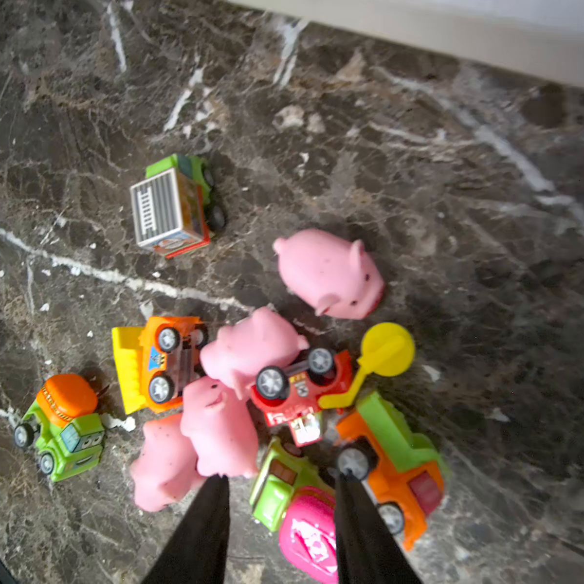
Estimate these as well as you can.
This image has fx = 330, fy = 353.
* **camera depth of the glossy green-and-pink toy car at (276, 490):** 13.6 cm.
* **wrist-cam gripper alignment to the glossy green-and-pink toy car at (276, 490):** 0.1 cm left and 3.9 cm down.
